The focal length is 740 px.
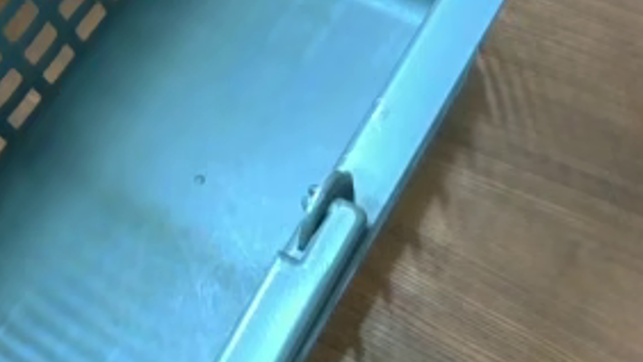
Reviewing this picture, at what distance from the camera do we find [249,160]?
47.3 centimetres

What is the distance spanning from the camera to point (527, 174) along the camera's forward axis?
0.477 metres

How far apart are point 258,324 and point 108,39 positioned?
1.205 feet

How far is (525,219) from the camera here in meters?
0.465

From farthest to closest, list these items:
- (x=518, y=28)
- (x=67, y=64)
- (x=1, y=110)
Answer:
(x=518, y=28) > (x=67, y=64) > (x=1, y=110)

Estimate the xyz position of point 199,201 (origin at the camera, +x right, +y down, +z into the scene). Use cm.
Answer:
(-7.6, 1.3, 46.4)

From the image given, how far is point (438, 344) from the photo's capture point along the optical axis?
44.0 cm

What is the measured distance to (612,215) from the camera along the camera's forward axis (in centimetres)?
46.1

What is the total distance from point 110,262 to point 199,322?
6.7 cm

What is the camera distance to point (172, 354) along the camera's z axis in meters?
0.433

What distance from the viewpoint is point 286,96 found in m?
0.486

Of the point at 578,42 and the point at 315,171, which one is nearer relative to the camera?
the point at 315,171

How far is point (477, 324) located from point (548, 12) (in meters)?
0.228

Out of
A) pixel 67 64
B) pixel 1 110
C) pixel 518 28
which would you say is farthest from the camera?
pixel 518 28

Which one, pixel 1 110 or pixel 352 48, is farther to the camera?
pixel 352 48

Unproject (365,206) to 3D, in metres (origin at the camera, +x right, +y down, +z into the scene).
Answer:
(0.012, 0.007, 0.198)

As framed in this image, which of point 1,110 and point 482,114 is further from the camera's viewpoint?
point 482,114

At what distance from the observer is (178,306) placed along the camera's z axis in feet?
1.453

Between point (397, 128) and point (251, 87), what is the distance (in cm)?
29.6

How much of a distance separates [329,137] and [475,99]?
4.14 inches

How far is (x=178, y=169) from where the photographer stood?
472 mm

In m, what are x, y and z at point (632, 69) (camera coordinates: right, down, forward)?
(0.209, -0.075, 0.498)

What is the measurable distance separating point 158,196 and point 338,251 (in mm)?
299
